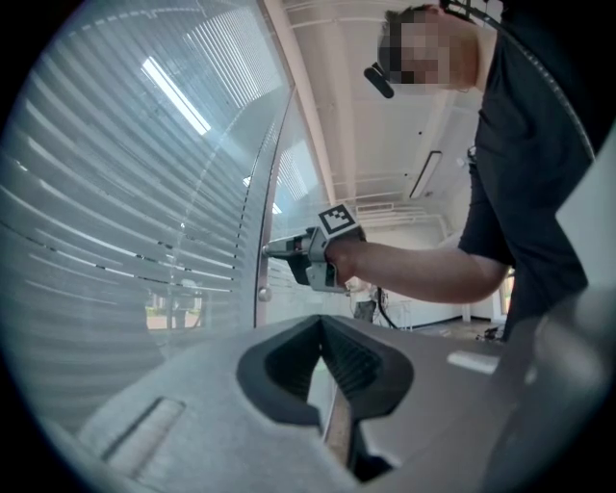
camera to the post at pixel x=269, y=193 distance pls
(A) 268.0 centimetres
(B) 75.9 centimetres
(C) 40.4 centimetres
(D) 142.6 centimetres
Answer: C
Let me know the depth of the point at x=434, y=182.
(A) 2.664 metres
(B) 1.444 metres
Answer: A
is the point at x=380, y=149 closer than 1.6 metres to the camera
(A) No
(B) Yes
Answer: A
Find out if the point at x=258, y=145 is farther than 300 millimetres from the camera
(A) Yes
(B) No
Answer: A
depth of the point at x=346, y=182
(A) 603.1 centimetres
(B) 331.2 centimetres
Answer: B
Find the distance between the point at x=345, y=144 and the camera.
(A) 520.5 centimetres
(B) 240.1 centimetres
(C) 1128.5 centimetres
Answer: B
